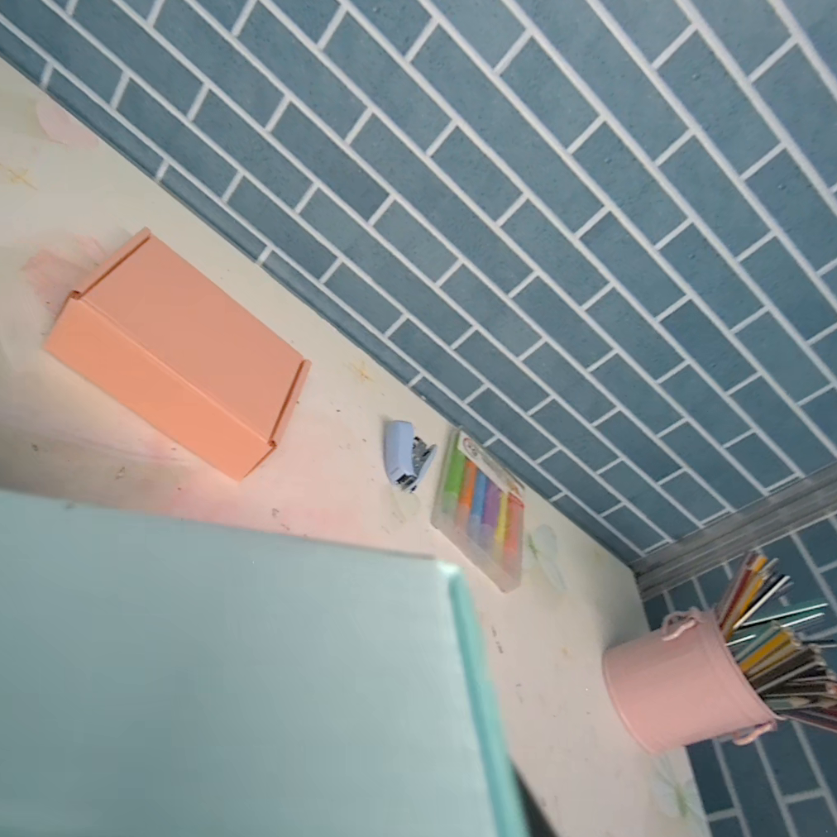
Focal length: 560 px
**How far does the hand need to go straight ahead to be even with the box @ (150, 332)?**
27.1 centimetres.

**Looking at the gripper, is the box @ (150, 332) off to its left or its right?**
Left.

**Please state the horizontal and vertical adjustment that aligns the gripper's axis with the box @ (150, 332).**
11.8 centimetres to the left, then 4.1 centimetres down.

